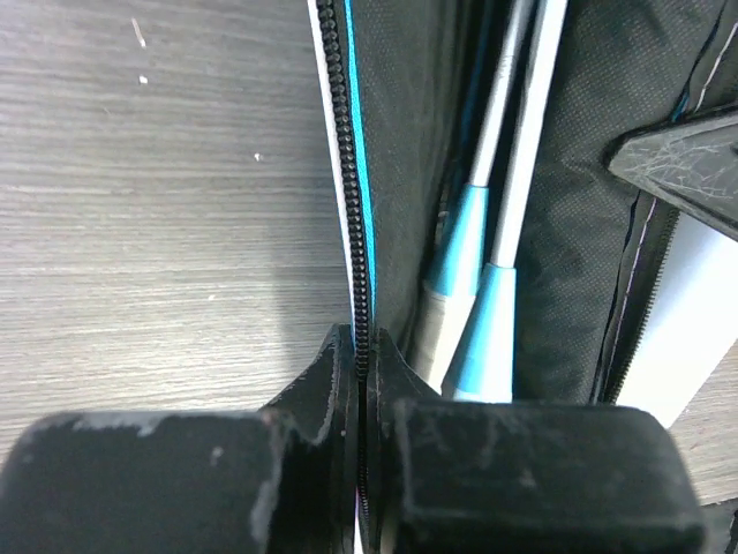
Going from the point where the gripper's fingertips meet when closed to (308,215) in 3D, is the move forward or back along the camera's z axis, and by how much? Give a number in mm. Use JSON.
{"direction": "forward", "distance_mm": 79}

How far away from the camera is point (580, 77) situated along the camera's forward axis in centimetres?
14.8

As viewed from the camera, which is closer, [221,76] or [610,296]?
[610,296]

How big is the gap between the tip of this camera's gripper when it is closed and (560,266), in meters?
0.083

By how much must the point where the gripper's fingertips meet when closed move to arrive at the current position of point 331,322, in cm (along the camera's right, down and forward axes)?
(-1.8, 0.5, 9.9)

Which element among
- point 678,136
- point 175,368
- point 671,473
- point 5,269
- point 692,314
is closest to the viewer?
point 671,473

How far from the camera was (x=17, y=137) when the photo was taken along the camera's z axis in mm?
183

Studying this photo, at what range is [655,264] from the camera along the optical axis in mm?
169

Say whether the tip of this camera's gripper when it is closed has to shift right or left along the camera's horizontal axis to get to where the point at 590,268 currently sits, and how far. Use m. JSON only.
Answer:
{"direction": "right", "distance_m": 0.086}

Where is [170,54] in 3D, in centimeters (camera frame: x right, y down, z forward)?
(-8.5, -9.5, 19.1)

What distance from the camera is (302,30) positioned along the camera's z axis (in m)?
0.203

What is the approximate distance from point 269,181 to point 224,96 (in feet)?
0.138

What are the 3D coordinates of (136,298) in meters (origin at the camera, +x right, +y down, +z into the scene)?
(-0.112, 0.009, 0.215)

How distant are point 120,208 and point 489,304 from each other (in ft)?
0.541

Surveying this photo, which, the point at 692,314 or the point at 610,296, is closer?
the point at 610,296

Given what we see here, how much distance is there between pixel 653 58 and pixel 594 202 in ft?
0.156

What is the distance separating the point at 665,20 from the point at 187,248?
0.665 ft

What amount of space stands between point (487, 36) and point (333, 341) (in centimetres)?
13.1

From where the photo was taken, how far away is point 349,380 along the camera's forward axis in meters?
0.103

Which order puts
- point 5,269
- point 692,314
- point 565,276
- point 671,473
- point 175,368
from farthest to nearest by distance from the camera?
point 692,314
point 175,368
point 5,269
point 565,276
point 671,473

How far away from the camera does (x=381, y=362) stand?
10.7 centimetres

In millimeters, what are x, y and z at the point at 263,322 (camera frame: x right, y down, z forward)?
(-56, 23, 237)

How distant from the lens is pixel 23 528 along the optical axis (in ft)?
0.095

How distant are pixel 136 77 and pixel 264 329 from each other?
0.129 metres

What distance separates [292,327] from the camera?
243 millimetres

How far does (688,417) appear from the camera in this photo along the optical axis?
1.214ft

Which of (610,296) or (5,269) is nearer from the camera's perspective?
(610,296)
